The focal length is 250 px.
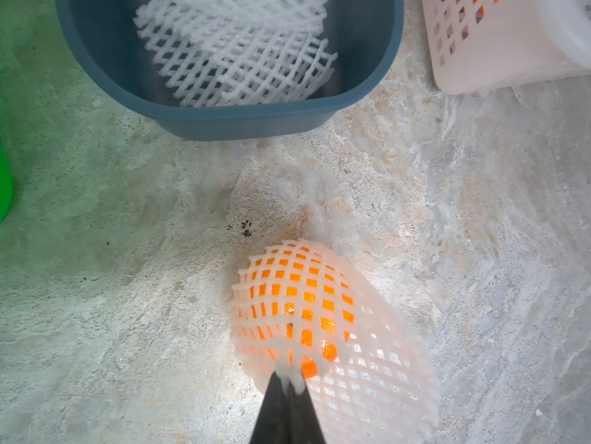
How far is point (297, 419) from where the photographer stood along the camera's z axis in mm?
66

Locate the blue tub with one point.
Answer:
(249,122)

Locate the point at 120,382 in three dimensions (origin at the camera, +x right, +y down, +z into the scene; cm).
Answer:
(-11.9, 10.2, 16.4)

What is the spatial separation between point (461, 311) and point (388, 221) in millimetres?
96

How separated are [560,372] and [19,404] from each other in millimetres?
422

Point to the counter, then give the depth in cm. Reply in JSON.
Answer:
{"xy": [92, 310], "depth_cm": 16.2}

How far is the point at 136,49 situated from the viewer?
6.48 inches

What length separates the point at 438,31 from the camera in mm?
194

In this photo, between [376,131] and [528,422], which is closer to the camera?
[376,131]

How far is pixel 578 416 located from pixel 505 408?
0.080 meters

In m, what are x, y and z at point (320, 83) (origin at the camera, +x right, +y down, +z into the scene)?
(0.016, -0.086, 0.173)

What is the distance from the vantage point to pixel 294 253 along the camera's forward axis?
148mm

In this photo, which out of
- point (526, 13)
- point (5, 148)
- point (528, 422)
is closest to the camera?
point (526, 13)

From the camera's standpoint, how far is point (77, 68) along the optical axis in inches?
6.47

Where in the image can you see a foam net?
(367, 381)

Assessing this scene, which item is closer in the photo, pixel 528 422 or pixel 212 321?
pixel 212 321

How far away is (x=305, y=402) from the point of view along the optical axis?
0.237 feet

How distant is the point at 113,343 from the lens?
6.46 inches

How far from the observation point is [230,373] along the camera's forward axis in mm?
177

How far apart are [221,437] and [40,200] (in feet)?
0.630
